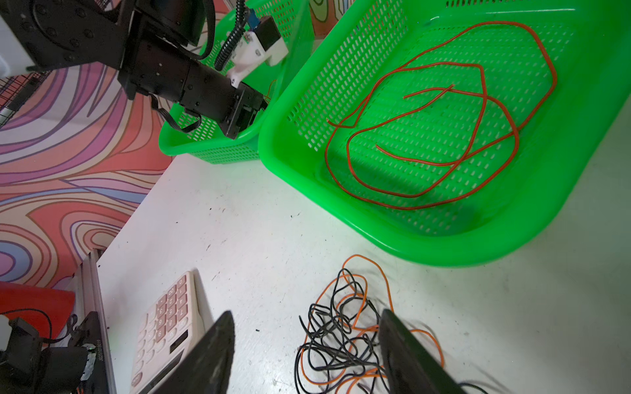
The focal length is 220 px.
depth check: the spot at pixel [53, 197] beyond the spot at pixel [160, 49]? (yes/no)
yes
Kindly provide the distance between the spot at pixel [385, 346] and the spot at pixel [53, 197]. Give it in millimetres. Just the number.
745
Can you tell how far the spot at pixel [566, 304] is from the camera? Give it in millimetres. Just the number.
164
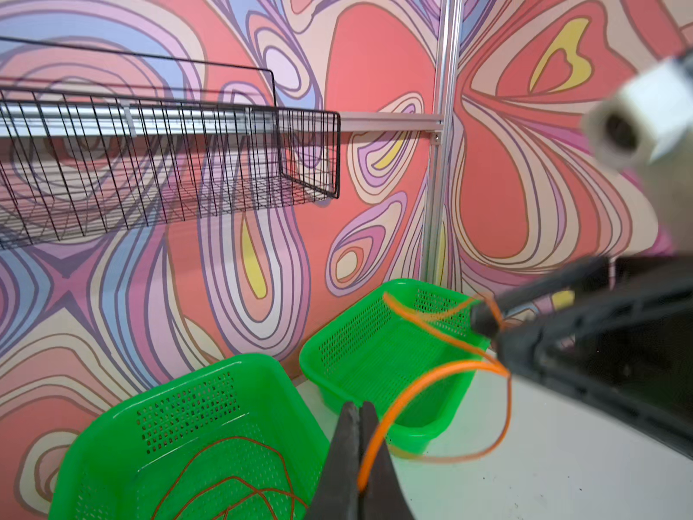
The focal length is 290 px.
depth check: the spot at pixel [173, 286] beyond the spot at pixel [381, 162]? (yes/no)
no
Kindly provide the distance between the spot at pixel [229, 181] and the spot at pixel [50, 398]. Give it in millimetres. Just the number.
344
Can you tell how far the spot at pixel [229, 181] is from the camera? Give it in millimetres. Just the number.
447
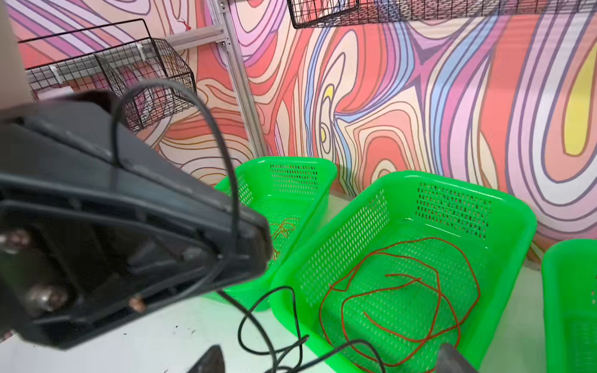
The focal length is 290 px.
depth check: the spot at pixel [443, 357] beyond the spot at pixel [206, 95]? (yes/no)
no
Kindly provide the distance between the spot at pixel [341, 322] and the spot at pixel [49, 14]. Give it in millimetres. Just the number.
719
Can you tell how far the spot at pixel [538, 19] is from the camera? Give it in millimetres. Just the number.
349
